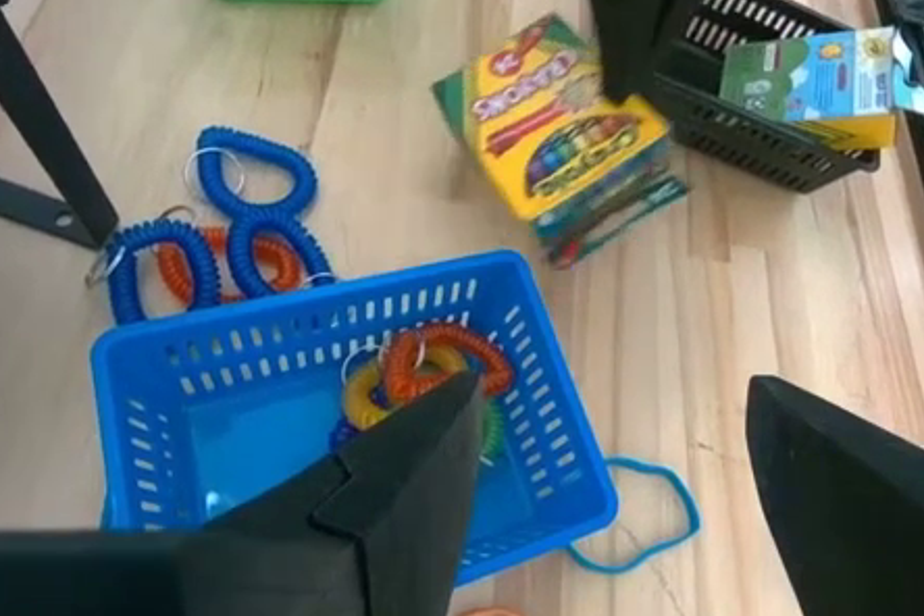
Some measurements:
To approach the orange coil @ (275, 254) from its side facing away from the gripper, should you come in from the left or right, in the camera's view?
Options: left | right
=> left
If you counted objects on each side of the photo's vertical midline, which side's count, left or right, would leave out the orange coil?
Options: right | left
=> right
